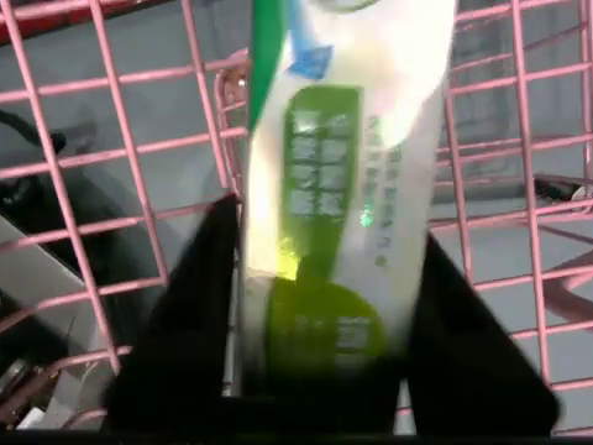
camera-nearest of the surface at (108, 273) and the surface at (94, 383) ... the surface at (94, 383)
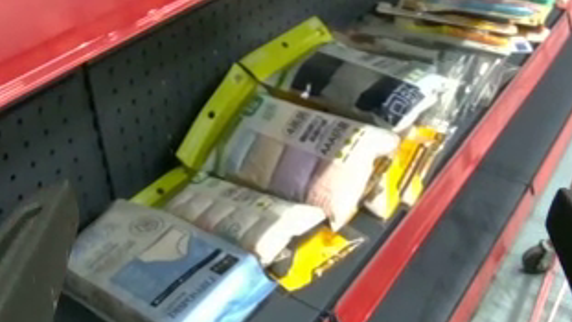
camera-nearest of the surface at (508, 295) and the surface at (219, 113) ... the surface at (219, 113)
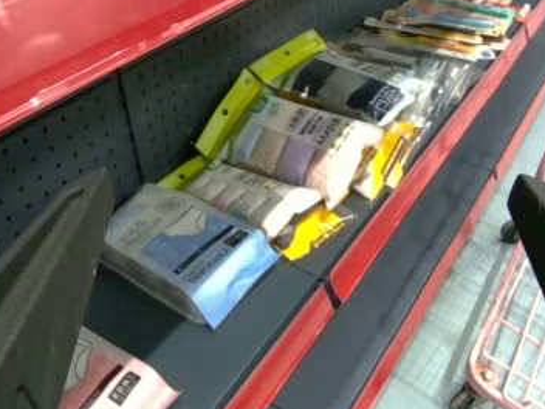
camera-nearest of the surface at (514, 39) and the surface at (344, 120) ... the surface at (344, 120)
